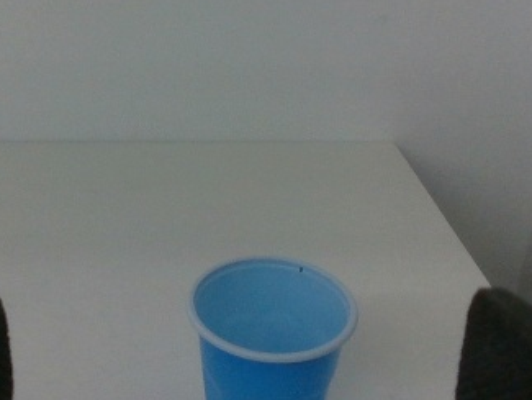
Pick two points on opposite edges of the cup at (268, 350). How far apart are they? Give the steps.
Physical span ≈ 5.3 cm
Edge pixels: (200, 350), (338, 350)
Span in pixels = 338 - 200 = 138 px
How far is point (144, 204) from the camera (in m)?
0.559
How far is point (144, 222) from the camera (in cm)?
53.2
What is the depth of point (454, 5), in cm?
61.6
